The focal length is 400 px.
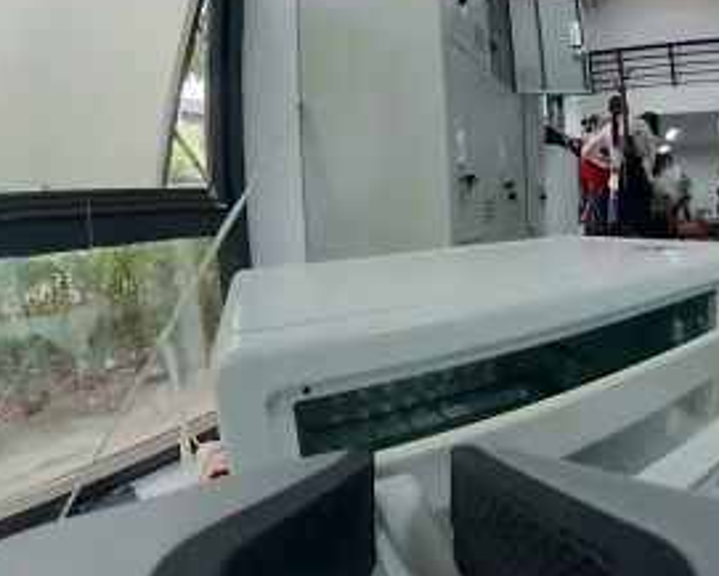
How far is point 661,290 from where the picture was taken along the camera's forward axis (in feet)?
0.681

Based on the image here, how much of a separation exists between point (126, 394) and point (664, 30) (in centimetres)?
769.9

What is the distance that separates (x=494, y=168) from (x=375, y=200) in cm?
35.2

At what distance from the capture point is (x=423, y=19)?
28.73 inches

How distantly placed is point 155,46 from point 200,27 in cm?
16.9

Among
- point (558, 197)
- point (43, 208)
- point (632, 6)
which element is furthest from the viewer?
point (632, 6)

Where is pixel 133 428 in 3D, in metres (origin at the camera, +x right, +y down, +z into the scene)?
(-0.687, 0.430, 1.138)

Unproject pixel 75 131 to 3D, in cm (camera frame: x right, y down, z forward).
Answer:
(-76.0, -39.4, 91.6)

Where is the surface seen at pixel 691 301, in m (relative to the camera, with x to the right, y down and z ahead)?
(0.261, 0.015, 0.256)

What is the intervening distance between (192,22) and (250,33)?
228 mm

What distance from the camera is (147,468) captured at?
100.5 cm

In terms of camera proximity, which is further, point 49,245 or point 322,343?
point 49,245

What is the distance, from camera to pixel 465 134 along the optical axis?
32.16 inches

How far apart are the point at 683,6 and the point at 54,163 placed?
7721mm

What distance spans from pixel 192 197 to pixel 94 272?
1.080ft

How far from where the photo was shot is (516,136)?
1.127 m

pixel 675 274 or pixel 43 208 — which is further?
pixel 43 208

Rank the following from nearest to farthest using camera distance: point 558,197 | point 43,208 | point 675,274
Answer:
point 675,274
point 43,208
point 558,197

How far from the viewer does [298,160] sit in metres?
1.016

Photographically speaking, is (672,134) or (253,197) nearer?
(253,197)

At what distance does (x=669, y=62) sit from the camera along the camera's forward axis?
4.820m

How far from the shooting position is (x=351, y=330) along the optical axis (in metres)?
0.159

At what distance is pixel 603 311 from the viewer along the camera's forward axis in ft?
0.636
